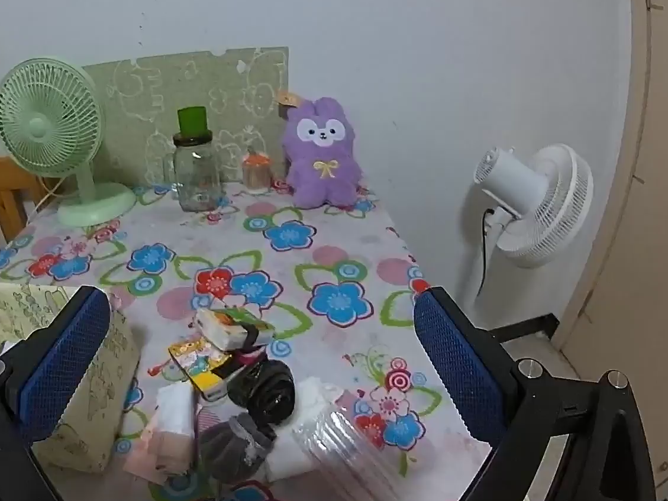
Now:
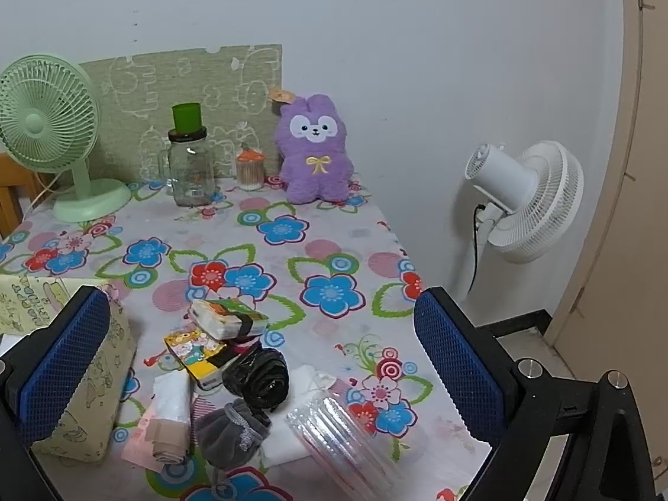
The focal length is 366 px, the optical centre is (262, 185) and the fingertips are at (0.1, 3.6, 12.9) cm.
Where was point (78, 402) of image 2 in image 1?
[79, 411]
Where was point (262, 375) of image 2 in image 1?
[268, 389]
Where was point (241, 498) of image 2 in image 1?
out of view
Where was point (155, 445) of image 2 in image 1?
[158, 458]
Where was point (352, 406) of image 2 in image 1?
[360, 418]
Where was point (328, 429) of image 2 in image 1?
[335, 443]
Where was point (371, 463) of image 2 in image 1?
[377, 477]
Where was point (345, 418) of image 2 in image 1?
[352, 432]
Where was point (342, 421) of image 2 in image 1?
[348, 435]
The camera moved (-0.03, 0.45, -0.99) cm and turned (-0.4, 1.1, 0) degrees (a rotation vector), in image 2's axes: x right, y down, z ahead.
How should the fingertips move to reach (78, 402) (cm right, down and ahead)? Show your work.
In image 1: (79, 411)
Lens distortion: too large to triangulate
Depth ≈ 21.1 cm
Right of the camera ≈ -13.7 cm
Down from the camera ≈ 16.2 cm
Offset = (right, down, depth) - fingertips = (-13.7, 16.2, 21.1) - (0.1, 3.6, 12.9) = (-13.8, 12.6, 8.2) cm
Between the fingers? no
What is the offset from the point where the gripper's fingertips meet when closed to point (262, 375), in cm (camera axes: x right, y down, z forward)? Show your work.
In image 1: (268, 389)
Lens distortion: too large to triangulate
Depth ≈ 24.3 cm
Right of the camera ≈ 0.0 cm
Down from the camera ≈ 14.0 cm
Offset = (right, down, depth) - fingertips = (0.0, 14.0, 24.3) - (0.1, 3.6, 12.9) = (-0.1, 10.4, 11.4) cm
Between the fingers? no
